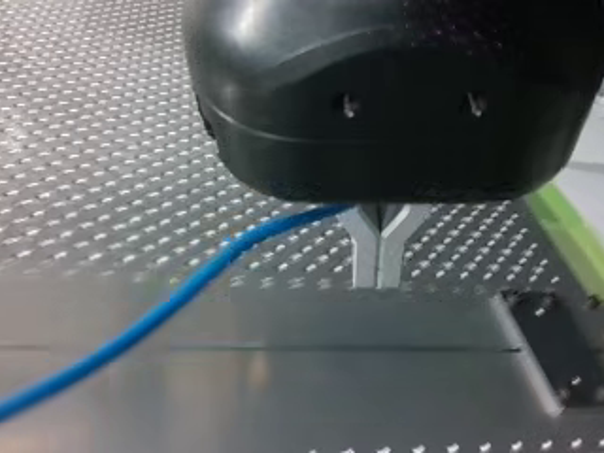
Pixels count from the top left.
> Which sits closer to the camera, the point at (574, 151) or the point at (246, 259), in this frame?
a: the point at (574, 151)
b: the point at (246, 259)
b
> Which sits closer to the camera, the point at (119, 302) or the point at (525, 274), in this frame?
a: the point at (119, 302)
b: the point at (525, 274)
a
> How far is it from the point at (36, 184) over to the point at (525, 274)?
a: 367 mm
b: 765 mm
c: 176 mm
a
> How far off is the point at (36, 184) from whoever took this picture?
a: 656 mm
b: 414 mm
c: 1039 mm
b
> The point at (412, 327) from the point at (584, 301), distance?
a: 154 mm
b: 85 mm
a
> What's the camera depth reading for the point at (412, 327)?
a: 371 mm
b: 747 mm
a
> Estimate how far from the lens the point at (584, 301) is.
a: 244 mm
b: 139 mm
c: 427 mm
c
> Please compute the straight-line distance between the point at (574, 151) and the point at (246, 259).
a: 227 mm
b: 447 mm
b
